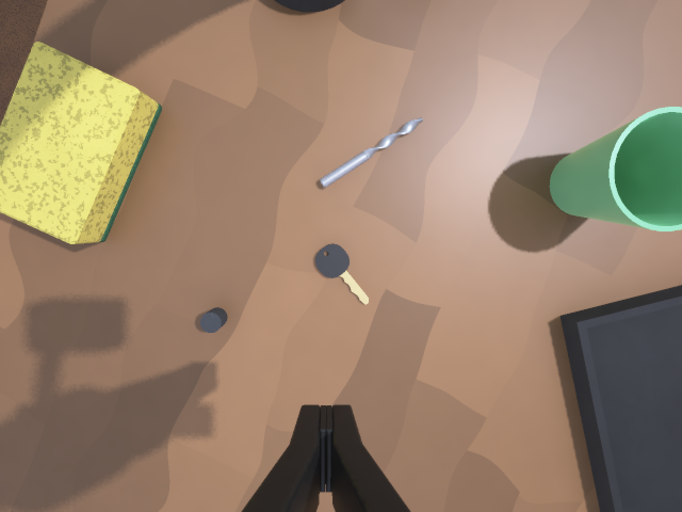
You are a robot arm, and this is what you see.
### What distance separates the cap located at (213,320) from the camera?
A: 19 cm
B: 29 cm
B

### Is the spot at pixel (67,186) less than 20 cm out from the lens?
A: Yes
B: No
B

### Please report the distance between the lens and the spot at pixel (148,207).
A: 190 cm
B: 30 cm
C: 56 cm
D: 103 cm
B

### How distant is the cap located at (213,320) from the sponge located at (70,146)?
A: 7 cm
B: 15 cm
B

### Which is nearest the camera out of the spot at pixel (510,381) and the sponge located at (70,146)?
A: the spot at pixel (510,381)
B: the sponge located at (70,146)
B

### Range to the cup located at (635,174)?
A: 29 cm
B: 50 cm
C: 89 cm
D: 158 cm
A

